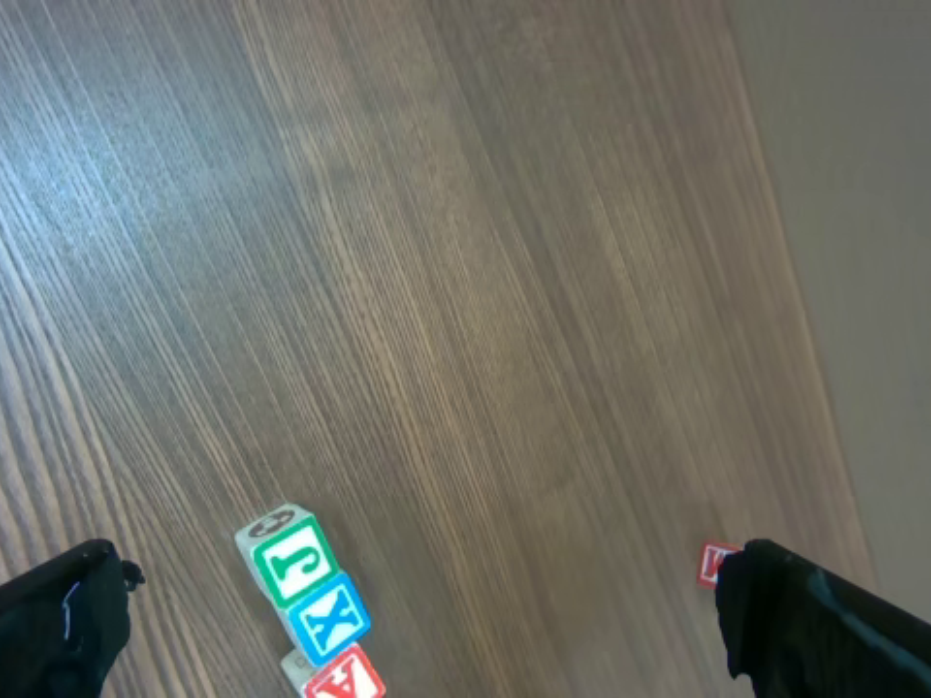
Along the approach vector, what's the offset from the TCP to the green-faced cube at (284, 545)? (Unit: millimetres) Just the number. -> 125
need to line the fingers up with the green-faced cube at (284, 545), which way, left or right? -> left
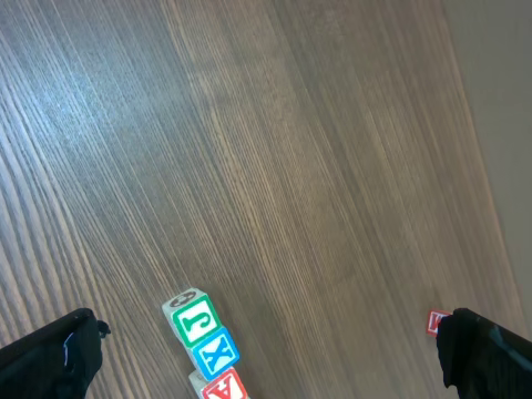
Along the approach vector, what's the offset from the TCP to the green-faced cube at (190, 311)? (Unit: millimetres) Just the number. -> 125
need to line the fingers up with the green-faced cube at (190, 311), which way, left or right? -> left
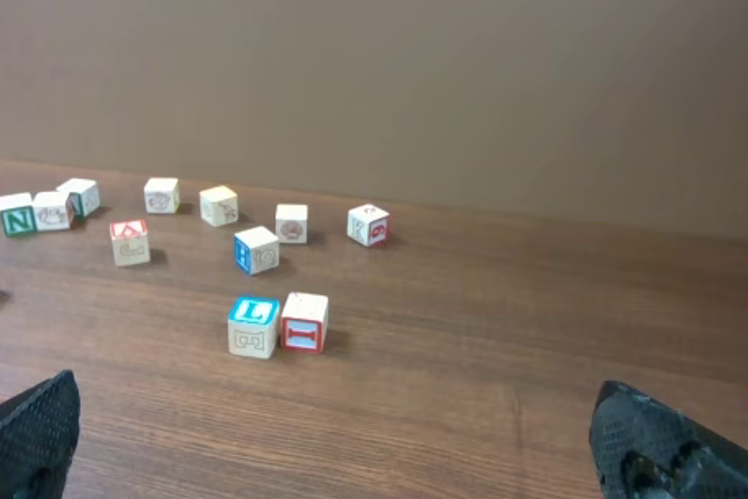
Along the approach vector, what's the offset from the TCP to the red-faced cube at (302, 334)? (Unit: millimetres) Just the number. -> 238
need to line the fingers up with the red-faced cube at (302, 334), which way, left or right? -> left
